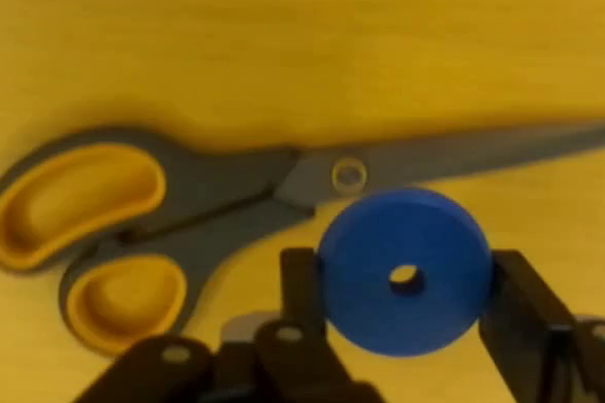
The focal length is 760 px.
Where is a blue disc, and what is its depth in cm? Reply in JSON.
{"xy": [403, 307], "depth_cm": 16.2}
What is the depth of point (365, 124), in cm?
22.2
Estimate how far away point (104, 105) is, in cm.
22.9
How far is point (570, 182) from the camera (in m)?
0.221
